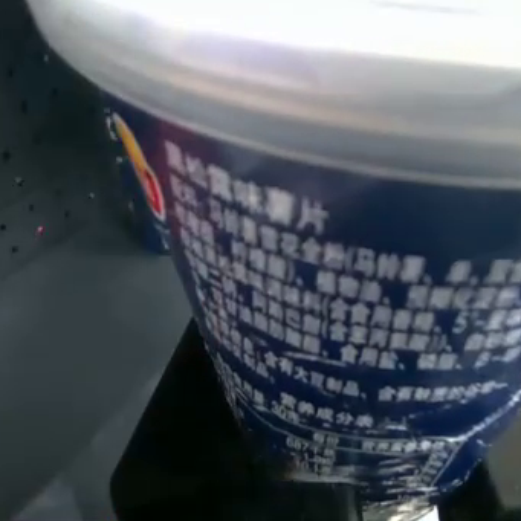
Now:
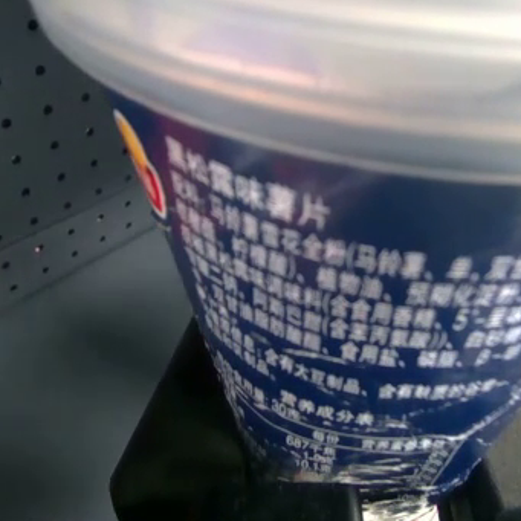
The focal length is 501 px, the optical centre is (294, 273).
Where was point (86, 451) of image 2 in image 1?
[75, 412]
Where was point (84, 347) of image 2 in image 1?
[63, 318]
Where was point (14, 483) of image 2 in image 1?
[10, 447]
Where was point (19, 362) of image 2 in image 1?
[2, 339]
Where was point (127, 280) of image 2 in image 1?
[99, 251]
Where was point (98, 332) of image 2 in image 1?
[75, 302]
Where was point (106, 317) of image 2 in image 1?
[81, 287]
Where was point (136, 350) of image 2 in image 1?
[114, 315]
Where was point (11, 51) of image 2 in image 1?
out of view
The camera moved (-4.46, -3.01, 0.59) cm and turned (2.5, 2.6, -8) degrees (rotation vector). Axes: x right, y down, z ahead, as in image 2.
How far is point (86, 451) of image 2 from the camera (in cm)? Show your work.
In image 1: (75, 412)
Lens distortion: small
With the camera's turn undone = (75, 412) rotated by (-2.5, -2.6, 8) degrees = (25, 404)
Shift in x = 25 - 86 = -61 px
Pixels from centre = 25 - 294 = -269 px
Depth = (focal length × move right - pixels from centre × move ahead) / shift = (501 × (-4.46) - (-269) × 0.59) / (-61) = (-2234.46 - (-158.71)) / (-61) = -2075.75 / (-61) = 34.0 cm
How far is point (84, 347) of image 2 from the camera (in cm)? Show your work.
In image 1: (63, 318)
Lens distortion: small
With the camera's turn undone = (63, 318) rotated by (-2.5, -2.6, 8) degrees = (28, 306)
Shift in x = 28 - 84 = -56 px
Pixels from centre = 28 - 294 = -266 px
Depth = (focal length × move right - pixels from centre × move ahead) / shift = (501 × (-4.46) - (-266) × 0.59) / (-56) = (-2234.46 - (-156.94)) / (-56) = -2077.52 / (-56) = 37.1 cm
